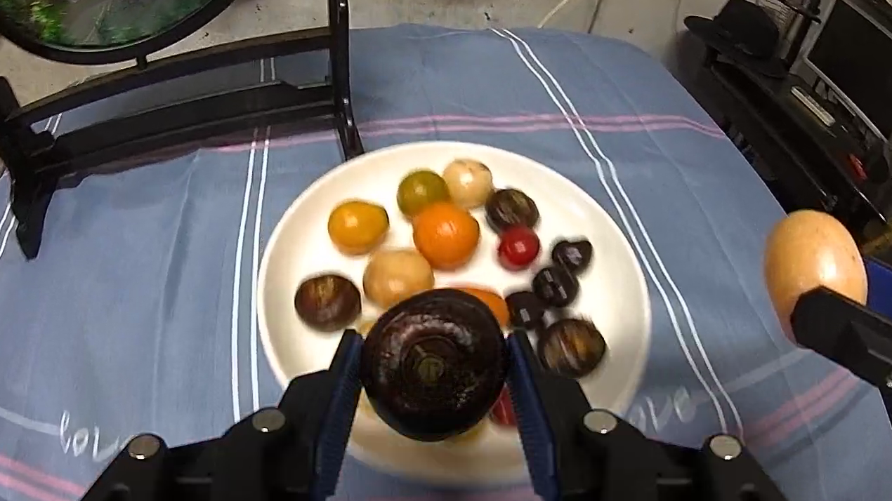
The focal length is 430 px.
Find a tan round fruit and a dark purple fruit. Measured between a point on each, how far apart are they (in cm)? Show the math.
Tan round fruit: at (395, 276), depth ≈ 26.2 cm
Dark purple fruit: at (329, 302), depth ≈ 25.4 cm
Difference across the image ≈ 4.3 cm
Depth difference = 26.2 - 25.4 = 0.8 cm
Straight-line distance = sqrt(difference across the image^2 + depth difference^2) = sqrt(4.3^2 + 0.8^2) = 4.4 cm
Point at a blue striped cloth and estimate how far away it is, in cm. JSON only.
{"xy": [87, 346], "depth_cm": 23.2}
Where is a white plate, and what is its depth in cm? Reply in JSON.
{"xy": [614, 292], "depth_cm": 28.4}
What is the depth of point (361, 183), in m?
0.326
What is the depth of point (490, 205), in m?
0.319
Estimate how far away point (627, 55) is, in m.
0.528
